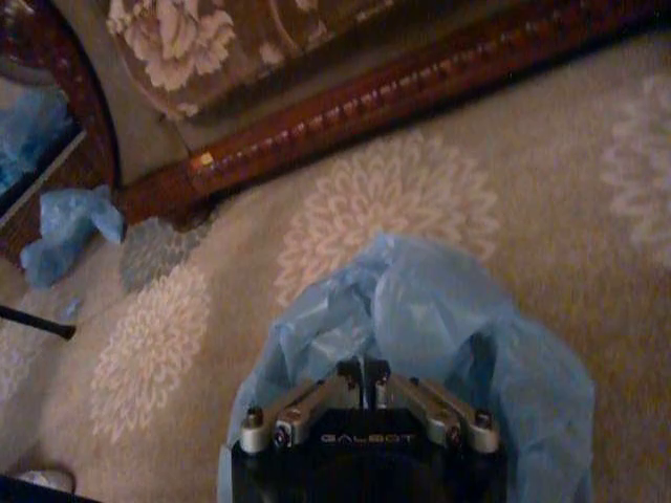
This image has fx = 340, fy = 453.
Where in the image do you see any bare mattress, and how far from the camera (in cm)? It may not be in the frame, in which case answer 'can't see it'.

can't see it

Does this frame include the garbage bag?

yes

